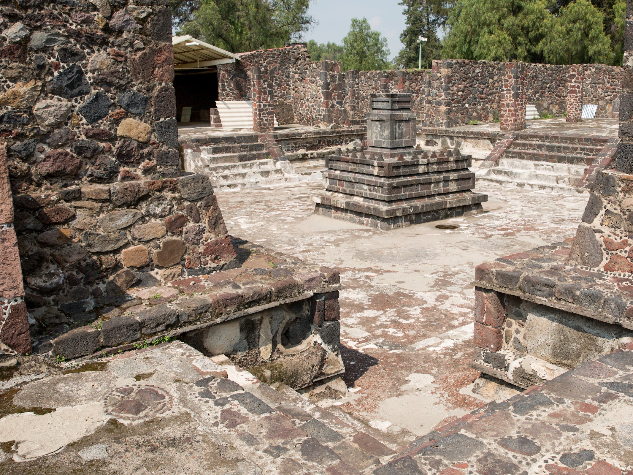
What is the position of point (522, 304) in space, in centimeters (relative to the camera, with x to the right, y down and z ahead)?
(137, 45, 396)

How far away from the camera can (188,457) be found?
222 centimetres

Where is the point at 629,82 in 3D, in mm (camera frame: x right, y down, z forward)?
(2010, -995, 3829)

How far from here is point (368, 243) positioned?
827 cm

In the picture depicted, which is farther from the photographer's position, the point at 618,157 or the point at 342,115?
the point at 342,115

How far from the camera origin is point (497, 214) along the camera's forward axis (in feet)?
32.9

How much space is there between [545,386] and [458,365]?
1.69 metres

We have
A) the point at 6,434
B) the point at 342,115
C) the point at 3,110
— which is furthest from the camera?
the point at 342,115

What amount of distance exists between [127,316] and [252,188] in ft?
33.8

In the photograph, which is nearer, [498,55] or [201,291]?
[201,291]

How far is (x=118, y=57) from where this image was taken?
352 cm

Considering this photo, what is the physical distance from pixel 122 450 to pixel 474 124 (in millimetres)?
18424

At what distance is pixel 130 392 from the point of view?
2.68 metres

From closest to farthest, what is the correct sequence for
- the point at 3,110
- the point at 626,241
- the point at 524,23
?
the point at 3,110, the point at 626,241, the point at 524,23

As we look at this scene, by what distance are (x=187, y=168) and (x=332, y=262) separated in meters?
7.42

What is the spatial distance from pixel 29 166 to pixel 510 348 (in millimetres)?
3250

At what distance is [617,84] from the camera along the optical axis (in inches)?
883

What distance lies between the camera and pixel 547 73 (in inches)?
870

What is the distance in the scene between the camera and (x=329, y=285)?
3.84m

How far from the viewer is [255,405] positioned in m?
2.60

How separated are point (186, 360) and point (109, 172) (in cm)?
135

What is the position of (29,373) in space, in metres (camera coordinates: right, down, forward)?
(-1.38, 0.65, 2.83)
